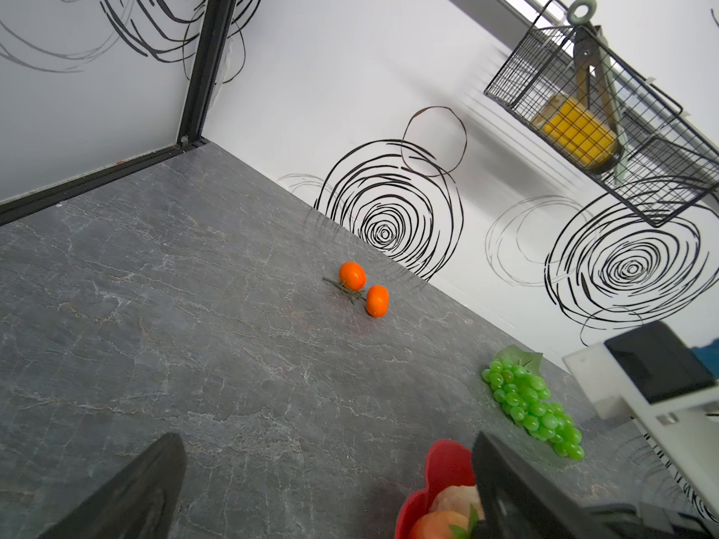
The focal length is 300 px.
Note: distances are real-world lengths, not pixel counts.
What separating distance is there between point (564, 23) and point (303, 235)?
477 millimetres

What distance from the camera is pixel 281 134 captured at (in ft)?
1.942

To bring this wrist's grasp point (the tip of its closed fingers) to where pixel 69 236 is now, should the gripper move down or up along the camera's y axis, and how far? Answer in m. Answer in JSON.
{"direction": "up", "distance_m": 0.082}

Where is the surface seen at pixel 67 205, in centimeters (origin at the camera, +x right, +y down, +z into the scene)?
(-29.6, -6.1, 27.7)

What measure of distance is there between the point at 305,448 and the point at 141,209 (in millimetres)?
308

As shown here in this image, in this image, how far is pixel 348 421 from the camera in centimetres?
30.2

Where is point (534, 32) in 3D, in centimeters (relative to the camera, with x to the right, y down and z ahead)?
(25.4, -32.7, 47.6)

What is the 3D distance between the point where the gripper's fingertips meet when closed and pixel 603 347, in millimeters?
154

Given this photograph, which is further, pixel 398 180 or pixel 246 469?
pixel 398 180

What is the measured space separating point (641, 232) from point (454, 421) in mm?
551

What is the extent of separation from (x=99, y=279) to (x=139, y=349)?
0.077 meters

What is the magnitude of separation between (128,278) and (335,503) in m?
0.263

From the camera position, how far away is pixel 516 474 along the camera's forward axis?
0.251ft

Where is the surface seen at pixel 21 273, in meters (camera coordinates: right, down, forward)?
(-0.268, 0.003, 0.213)

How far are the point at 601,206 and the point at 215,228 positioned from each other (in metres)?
0.701

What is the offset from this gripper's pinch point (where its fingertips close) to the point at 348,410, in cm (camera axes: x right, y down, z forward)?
(-0.3, 8.5, 21.8)

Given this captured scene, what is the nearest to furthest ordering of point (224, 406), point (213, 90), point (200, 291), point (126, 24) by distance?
1. point (224, 406)
2. point (200, 291)
3. point (126, 24)
4. point (213, 90)

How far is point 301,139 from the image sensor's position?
59.6 centimetres

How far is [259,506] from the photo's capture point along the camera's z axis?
8.15 inches

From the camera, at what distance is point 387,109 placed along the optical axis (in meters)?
0.572

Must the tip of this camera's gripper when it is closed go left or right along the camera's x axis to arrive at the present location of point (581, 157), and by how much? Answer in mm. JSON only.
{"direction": "right", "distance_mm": 286}

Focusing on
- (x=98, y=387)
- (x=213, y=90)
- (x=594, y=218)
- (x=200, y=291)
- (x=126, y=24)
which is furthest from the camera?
(x=594, y=218)

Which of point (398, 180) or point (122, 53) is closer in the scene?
point (122, 53)

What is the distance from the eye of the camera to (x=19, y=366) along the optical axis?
0.176 m

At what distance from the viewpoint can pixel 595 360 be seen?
166 mm

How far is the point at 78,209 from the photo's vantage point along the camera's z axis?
0.282m

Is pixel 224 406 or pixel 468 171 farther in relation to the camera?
pixel 468 171
